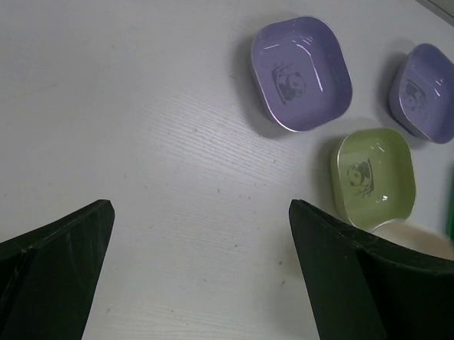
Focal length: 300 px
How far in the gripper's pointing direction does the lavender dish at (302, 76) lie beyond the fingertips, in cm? 28.8
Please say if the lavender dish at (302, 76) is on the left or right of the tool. right
